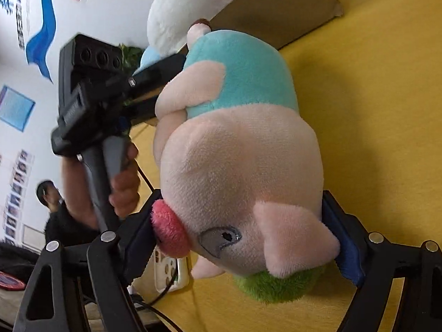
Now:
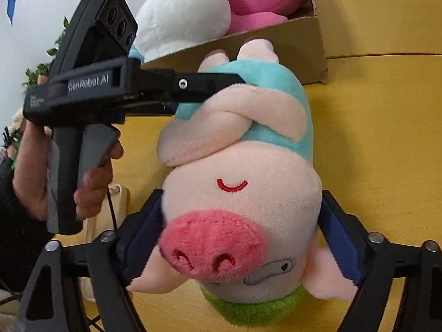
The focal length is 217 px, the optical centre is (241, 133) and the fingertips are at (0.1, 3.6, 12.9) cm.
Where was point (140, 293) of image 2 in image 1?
[200, 280]
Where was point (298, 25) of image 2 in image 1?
out of view
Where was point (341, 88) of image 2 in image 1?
[358, 15]
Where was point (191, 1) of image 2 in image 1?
out of view
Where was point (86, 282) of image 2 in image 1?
[158, 273]
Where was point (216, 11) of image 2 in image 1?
out of view
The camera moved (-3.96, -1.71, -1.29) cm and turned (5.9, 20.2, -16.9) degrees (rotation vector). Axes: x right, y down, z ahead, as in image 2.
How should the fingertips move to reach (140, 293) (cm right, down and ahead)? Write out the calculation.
Match in image 1: (200, 280)
Lens distortion: too large to triangulate
Depth: about 15.8 cm
Right of the camera: about -10.3 cm
Down from the camera: about 16.3 cm
From the fingertips = (right, down, depth) - fingertips = (-10.3, 16.3, 15.8) - (0.1, 3.6, 12.9) = (-10.4, 12.7, 2.9) cm
Is that point where the fingertips would close? no
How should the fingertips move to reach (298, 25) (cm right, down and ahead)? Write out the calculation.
Match in image 1: out of view, so can't triangulate
Depth: about 19.0 cm
Right of the camera: about 5.5 cm
Down from the camera: about -10.5 cm
From the fingertips = (right, down, depth) - fingertips = (5.5, -10.5, 19.0) - (0.1, 3.6, 12.9) = (5.4, -14.1, 6.1) cm
Is that point where the fingertips would close? no
